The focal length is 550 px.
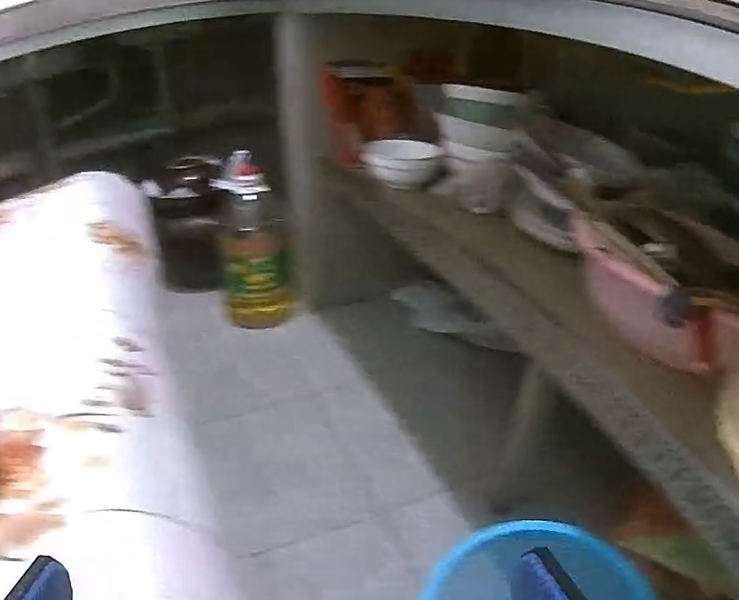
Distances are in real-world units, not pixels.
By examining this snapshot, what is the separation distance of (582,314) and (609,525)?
39.3 centimetres

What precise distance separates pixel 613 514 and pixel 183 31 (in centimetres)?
139.1

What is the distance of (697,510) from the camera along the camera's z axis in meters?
0.393

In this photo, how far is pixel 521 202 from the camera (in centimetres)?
75.4

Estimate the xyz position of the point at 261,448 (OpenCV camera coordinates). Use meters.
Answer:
(-0.180, 0.247, 0.875)

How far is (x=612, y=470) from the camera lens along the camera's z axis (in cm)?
84.5

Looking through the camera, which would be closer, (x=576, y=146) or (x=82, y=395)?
(x=82, y=395)

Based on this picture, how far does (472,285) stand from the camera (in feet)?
2.291

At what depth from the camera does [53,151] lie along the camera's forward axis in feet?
4.122

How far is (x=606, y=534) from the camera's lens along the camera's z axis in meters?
0.735

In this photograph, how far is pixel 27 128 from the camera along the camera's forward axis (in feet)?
4.154

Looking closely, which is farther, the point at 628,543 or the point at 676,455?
the point at 628,543

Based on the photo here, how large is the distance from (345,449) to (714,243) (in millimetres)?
650

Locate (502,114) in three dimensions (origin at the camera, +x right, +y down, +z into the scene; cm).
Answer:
(21.0, -29.1, 79.8)

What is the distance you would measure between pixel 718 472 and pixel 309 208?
88.6cm

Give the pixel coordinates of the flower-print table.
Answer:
(82, 285)

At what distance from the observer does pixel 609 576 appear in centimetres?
47.6

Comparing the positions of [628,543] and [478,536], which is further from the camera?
[628,543]
